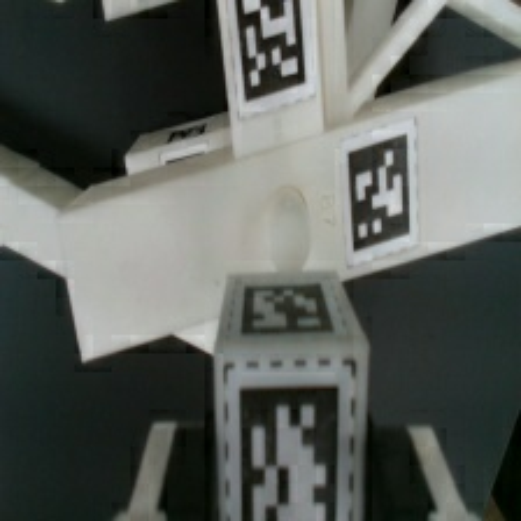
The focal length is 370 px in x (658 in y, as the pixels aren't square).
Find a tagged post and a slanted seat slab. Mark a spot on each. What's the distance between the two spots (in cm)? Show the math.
Tagged post: at (291, 373), depth ≈ 7.2 cm
Slanted seat slab: at (163, 245), depth ≈ 12.5 cm
Gap in the image plane ≈ 4.2 cm
Depth gap = 12.5 - 7.2 = 5.3 cm
Straight-line distance = √(gap in the image plane² + depth gap²) = √(4.2² + 5.3²) = 6.8 cm
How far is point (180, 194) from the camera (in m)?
0.122
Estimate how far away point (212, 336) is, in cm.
20.6
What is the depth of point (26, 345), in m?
0.235
